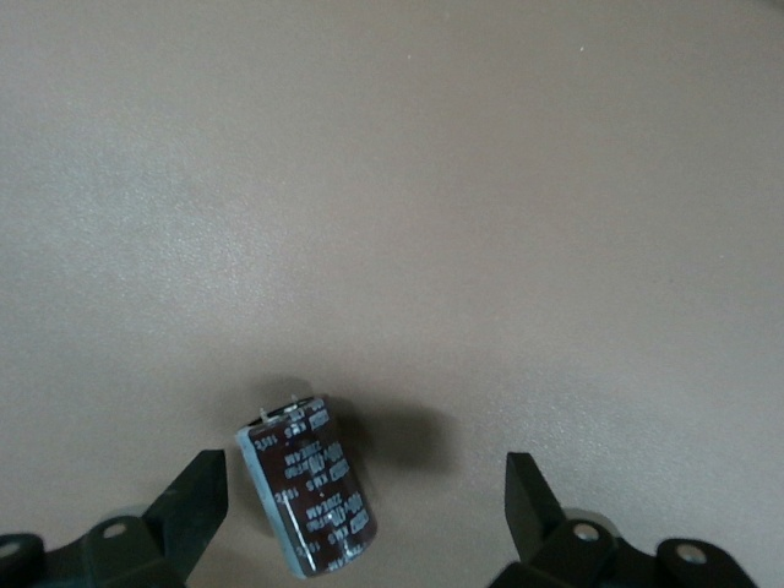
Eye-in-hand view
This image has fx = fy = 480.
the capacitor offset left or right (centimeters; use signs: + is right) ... -1.5
